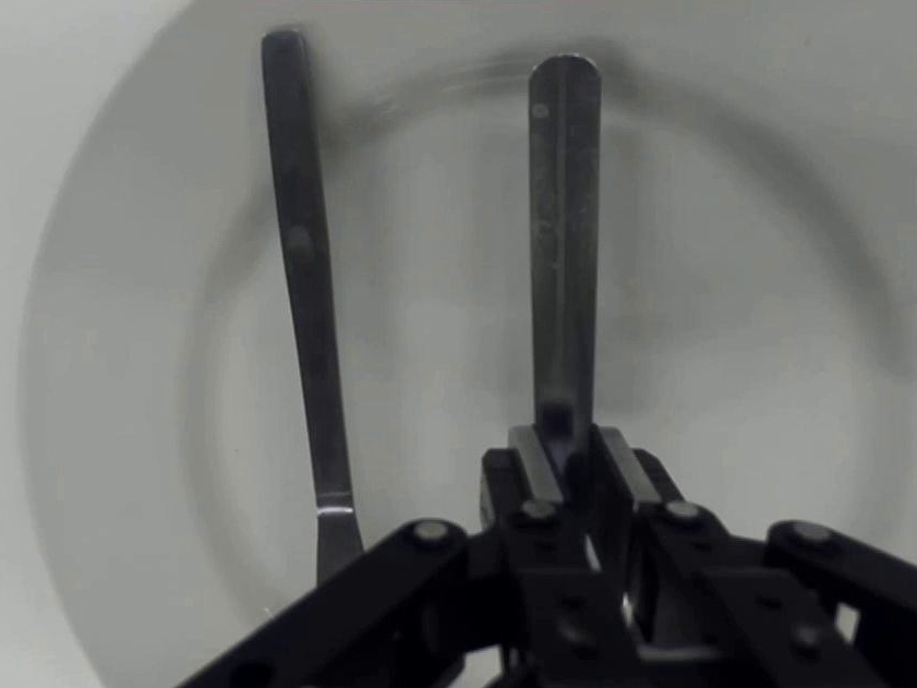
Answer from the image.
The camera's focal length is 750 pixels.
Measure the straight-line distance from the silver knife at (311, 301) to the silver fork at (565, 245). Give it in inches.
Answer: About 2.4 inches.
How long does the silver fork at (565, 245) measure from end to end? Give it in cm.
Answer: About 9.0 centimetres.
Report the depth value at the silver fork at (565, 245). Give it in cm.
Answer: About 16.4 centimetres.
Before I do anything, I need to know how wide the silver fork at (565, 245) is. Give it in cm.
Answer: About 1.5 centimetres.
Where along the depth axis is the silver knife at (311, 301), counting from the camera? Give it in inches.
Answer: About 7.0 inches.
